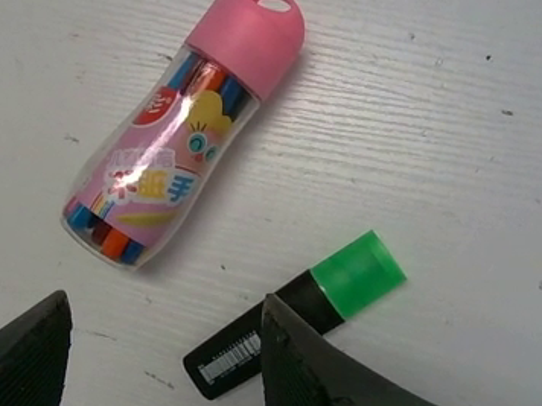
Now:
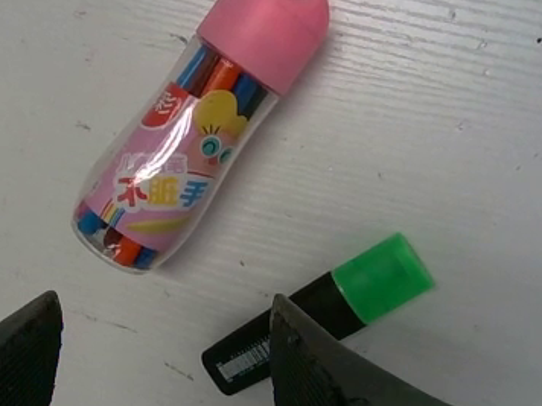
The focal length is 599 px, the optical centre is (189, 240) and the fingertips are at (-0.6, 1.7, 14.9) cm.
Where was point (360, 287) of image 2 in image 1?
[340, 283]
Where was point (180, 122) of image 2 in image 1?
[169, 119]
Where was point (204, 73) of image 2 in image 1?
[192, 77]
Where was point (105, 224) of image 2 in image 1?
[95, 216]
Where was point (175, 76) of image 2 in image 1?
[166, 81]
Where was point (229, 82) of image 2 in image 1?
[215, 84]
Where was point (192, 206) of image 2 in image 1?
[179, 201]
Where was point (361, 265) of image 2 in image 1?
[339, 261]
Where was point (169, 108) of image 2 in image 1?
[159, 107]
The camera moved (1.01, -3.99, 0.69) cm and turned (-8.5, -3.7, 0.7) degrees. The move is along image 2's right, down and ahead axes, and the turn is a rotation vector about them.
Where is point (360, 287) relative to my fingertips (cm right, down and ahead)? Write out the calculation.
Match in image 1: (340, 283)
Lens distortion: small
With the camera's turn undone = (340, 283) rotated by (8.5, 3.7, -0.7) degrees = (382, 192)
Shift in y = 192 - 287 = -95 px
Pixels from centre = 192 - 240 = -48 px
Depth = (focal length · move down - pixels from centre · move ahead) / shift = (599 · (-3.99) - (-48) · 0.69) / (-95) = (-2390.01 - (-33.12)) / (-95) = -2356.89 / (-95) = 24.8 cm
Right of the camera = (x - centre x) · depth / focal length = (360 - 189) · 24.8 / 599 = 7.1 cm
Down from the camera = (y - centre y) · depth / focal length = (287 - 240) · 24.8 / 599 = 1.9 cm
Offset = (right, down, depth) - fingertips = (7.1, 1.9, 24.8) - (-0.6, 1.7, 14.9) = (7.7, 0.2, 9.9) cm
If I closed now, would that point be between the fingertips? no
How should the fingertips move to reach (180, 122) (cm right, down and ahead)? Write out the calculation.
Match in image 1: (169, 119)
Lens distortion: small
With the camera's turn undone = (169, 119) rotated by (8.5, 3.7, -0.7) degrees = (206, 23)
Shift in y = 23 - 122 = -99 px
Pixels from centre = 23 - 240 = -217 px
Depth = (focal length · move down - pixels from centre · move ahead) / shift = (599 · (-3.99) - (-217) · 0.69) / (-99) = (-2390.01 - (-149.73)) / (-99) = -2240.28 / (-99) = 22.6 cm
Right of the camera = (x - centre x) · depth / focal length = (180 - 189) · 22.6 / 599 = -0.3 cm
Down from the camera = (y - centre y) · depth / focal length = (122 - 240) · 22.6 / 599 = -4.5 cm
Offset = (right, down, depth) - fingertips = (-0.3, -4.5, 22.6) - (-0.6, 1.7, 14.9) = (0.3, -6.2, 7.7) cm
If I closed now, would that point be between the fingertips? no
